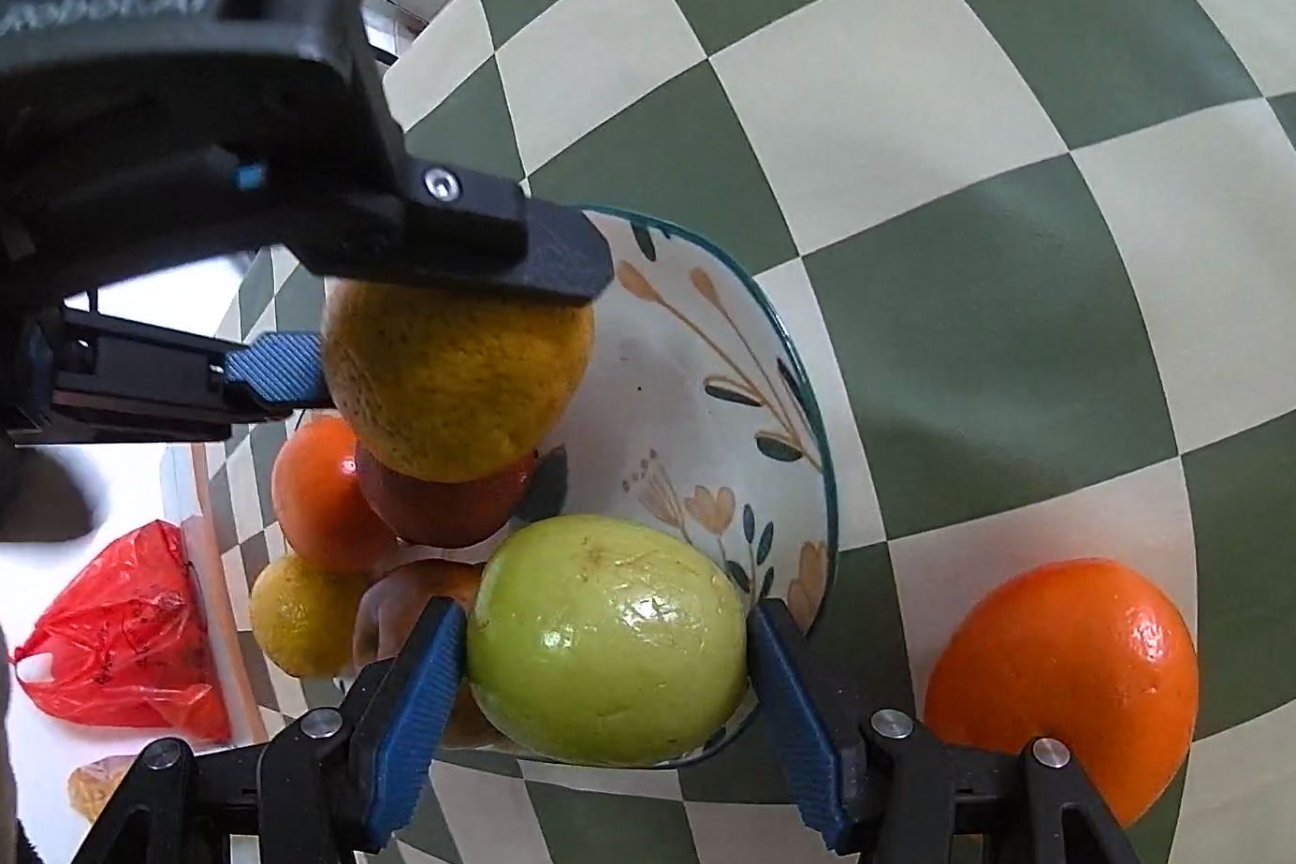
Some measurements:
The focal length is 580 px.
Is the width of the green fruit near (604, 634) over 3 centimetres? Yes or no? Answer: Yes.
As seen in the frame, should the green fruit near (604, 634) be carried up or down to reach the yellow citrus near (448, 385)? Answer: Up.
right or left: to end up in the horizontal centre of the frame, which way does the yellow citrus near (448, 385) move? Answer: Right.
